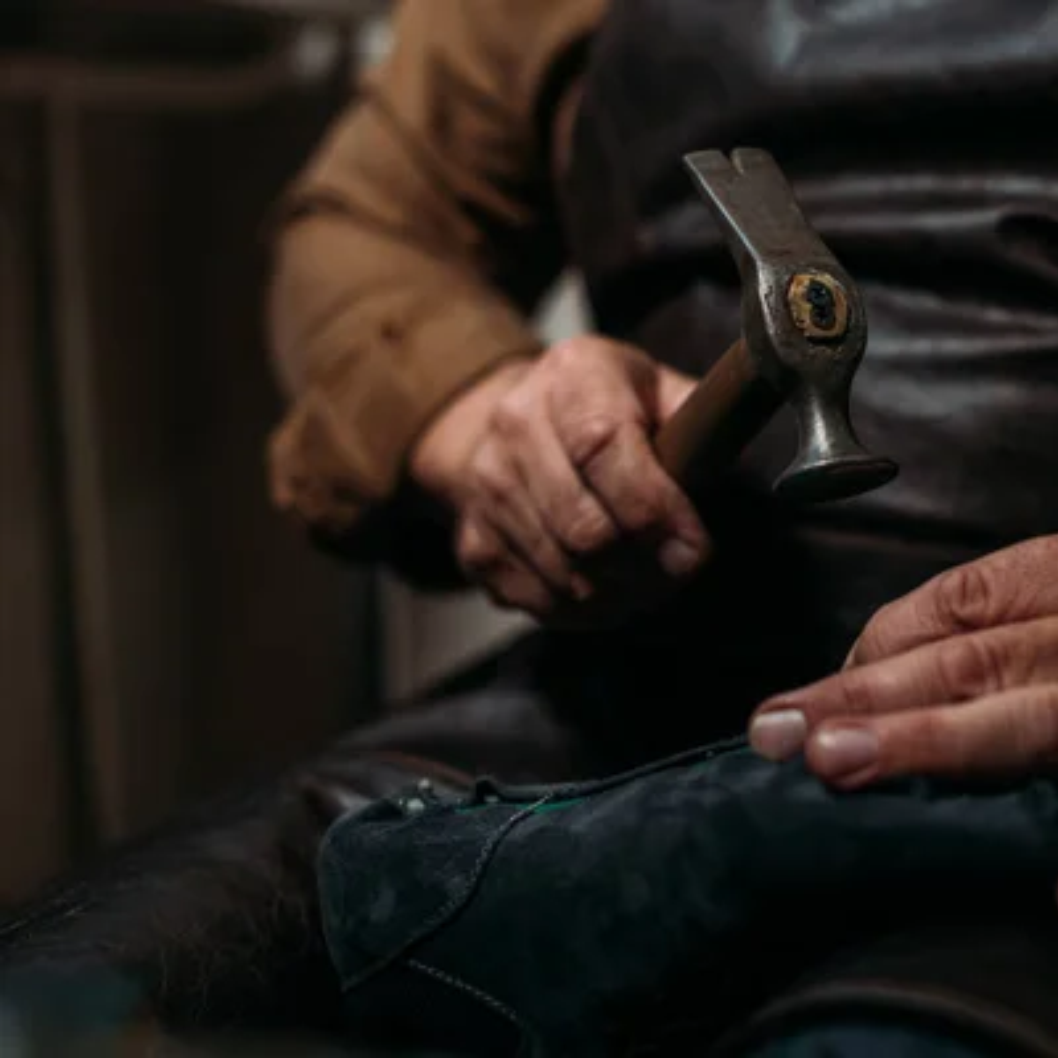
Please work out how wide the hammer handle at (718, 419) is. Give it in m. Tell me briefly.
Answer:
The hammer handle at (718, 419) has a width of 0.023 m.
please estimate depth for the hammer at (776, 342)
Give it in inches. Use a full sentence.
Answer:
The distance between the lens and the hammer at (776, 342) is 29.2 in.
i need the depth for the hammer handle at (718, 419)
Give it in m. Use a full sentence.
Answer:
From the viewpoint of this photo, the hammer handle at (718, 419) is 0.804 m away.
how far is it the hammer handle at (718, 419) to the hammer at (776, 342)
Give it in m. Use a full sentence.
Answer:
Measured point to point, the hammer handle at (718, 419) and the hammer at (776, 342) are 0.067 m apart.
